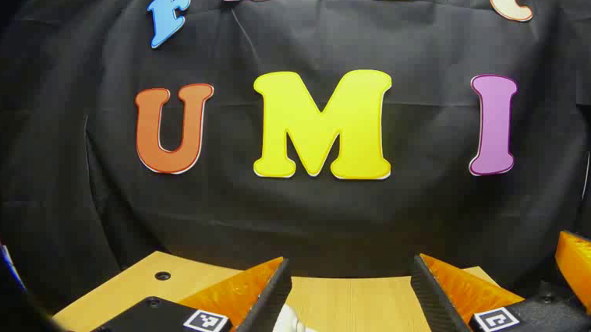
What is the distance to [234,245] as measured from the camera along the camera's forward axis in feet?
2.146

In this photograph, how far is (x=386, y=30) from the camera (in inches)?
19.96

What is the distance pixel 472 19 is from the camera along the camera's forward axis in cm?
43.4

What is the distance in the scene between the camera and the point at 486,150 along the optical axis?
1.549 feet

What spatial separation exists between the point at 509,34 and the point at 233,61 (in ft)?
2.609

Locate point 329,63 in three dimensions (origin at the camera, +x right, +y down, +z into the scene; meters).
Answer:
(0.072, -0.281, 0.547)

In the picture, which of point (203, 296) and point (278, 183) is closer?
point (203, 296)

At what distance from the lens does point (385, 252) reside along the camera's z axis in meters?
0.576

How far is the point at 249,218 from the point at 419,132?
0.492m

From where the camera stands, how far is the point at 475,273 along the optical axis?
19.94 inches

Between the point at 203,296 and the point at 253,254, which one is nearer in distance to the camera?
the point at 203,296

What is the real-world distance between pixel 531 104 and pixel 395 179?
18.43 inches

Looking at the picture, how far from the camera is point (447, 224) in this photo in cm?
53.1

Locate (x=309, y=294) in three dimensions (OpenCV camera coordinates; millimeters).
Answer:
(17, 379, 568)

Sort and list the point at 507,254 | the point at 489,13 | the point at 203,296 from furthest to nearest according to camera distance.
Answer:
the point at 507,254 → the point at 489,13 → the point at 203,296

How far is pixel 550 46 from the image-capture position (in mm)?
333

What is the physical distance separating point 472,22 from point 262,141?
2.255ft
